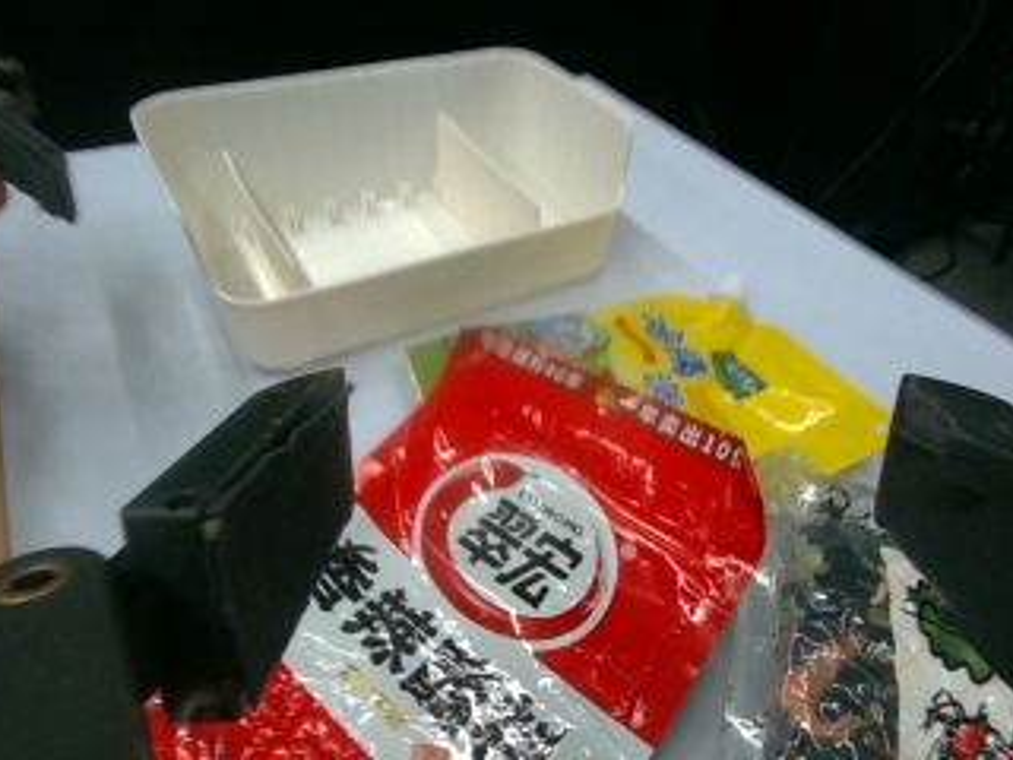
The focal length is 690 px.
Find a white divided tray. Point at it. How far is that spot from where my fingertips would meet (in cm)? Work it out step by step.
Where the fingertips would meet: pixel (600, 419), depth ≈ 11.2 cm
White divided tray: pixel (397, 191), depth ≈ 45.3 cm
Forward = object depth − fingertip depth = 45.3 − 11.2 = 34.1 cm
Right of the fingertips ≈ -10.7 cm
Down from the fingertips ≈ -13.0 cm
Straight-line distance = √(forward² + right² + down²) = √(34.1² + (-10.7)² + (-13.0)²) = 38.0 cm
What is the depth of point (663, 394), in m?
0.327
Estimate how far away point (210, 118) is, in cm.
36.7
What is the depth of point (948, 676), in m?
0.212
